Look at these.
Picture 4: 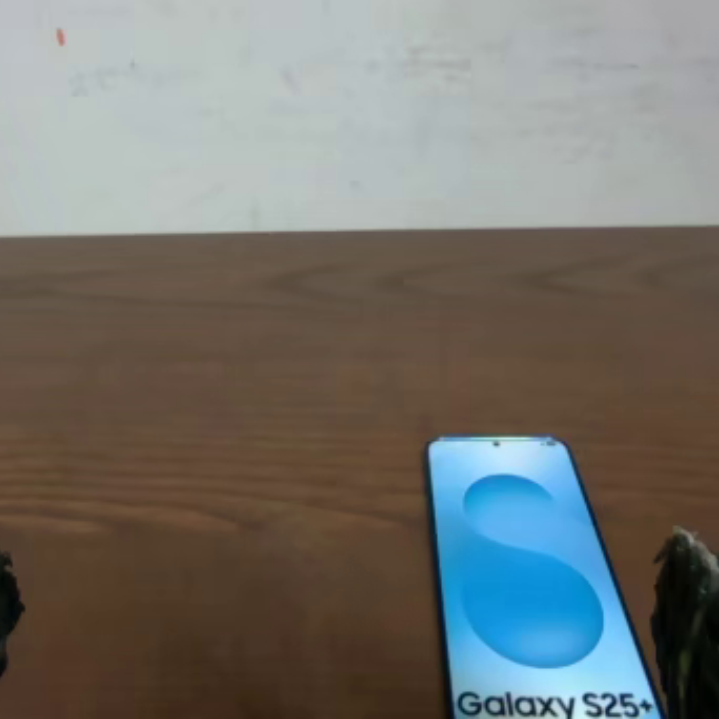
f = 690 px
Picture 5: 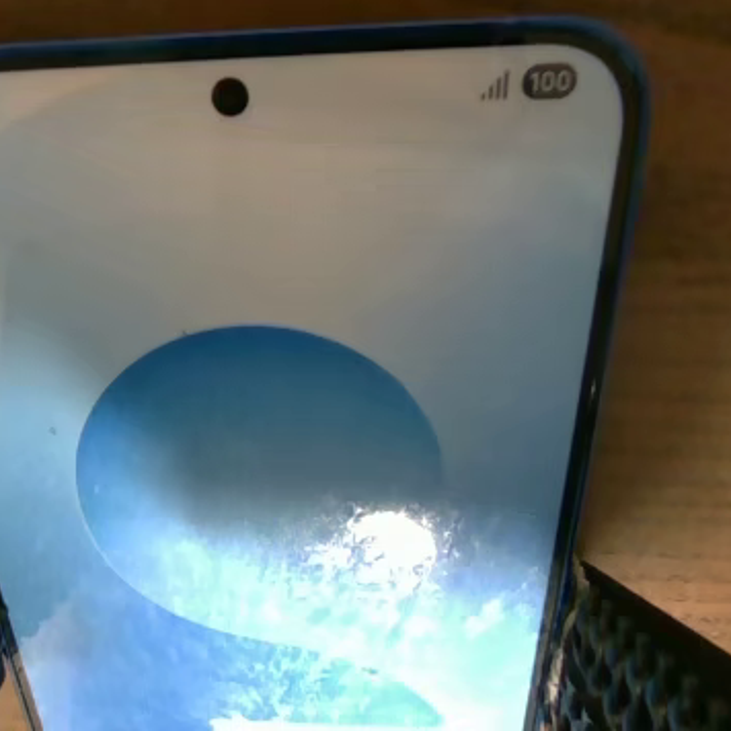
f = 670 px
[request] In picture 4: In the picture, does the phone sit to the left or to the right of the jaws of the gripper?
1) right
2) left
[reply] 1) right
